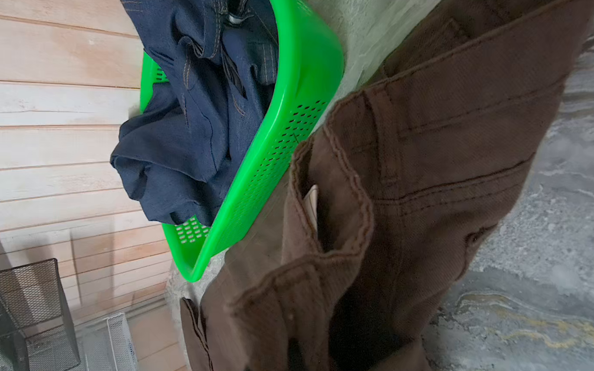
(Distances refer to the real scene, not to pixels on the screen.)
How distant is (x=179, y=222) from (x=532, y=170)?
396 millimetres

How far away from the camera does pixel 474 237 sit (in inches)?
7.26

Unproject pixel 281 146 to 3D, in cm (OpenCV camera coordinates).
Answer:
(-1.6, -3.2, 26.4)

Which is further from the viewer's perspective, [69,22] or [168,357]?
[168,357]

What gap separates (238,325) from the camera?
7.3 centimetres

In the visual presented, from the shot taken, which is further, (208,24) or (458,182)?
(208,24)

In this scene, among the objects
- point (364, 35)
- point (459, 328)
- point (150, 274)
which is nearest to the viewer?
point (459, 328)

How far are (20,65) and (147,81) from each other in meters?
0.14

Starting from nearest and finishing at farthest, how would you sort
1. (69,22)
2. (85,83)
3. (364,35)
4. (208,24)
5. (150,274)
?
(364,35)
(208,24)
(69,22)
(85,83)
(150,274)

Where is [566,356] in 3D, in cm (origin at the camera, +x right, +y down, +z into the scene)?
(15.2, 9.2, 18.0)

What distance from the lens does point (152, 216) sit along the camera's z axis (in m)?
0.40

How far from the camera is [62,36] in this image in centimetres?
32.5

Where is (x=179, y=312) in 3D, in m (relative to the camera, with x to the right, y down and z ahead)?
(-0.354, 0.356, 0.825)

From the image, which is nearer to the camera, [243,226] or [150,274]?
[243,226]

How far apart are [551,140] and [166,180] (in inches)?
14.45

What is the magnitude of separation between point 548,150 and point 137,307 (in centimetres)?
105.8

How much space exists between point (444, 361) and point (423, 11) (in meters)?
0.24

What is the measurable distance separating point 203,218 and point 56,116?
0.25 metres

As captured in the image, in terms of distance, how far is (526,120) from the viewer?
0.17 m

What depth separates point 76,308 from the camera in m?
0.75

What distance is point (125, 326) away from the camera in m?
0.79

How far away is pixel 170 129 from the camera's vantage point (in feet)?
1.24

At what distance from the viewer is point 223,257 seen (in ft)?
1.70
